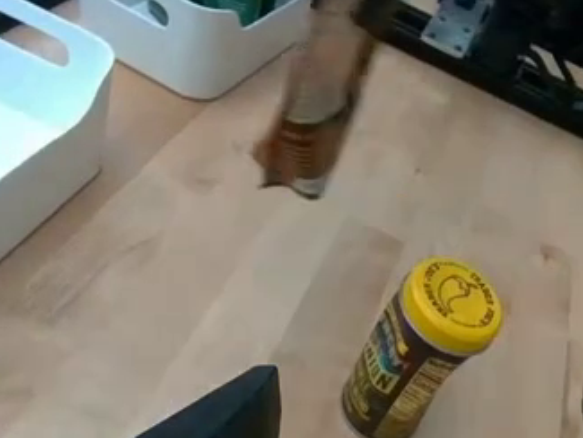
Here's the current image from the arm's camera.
the yellow-lidded jar distance from viewpoint (cm)	26.3
line length the yellow-lidded jar at (x=420, y=349) to the orange-brown foil packet at (x=305, y=113) (cm)	11.7
gripper opening for the yellow-lidded jar (cm)	4.4
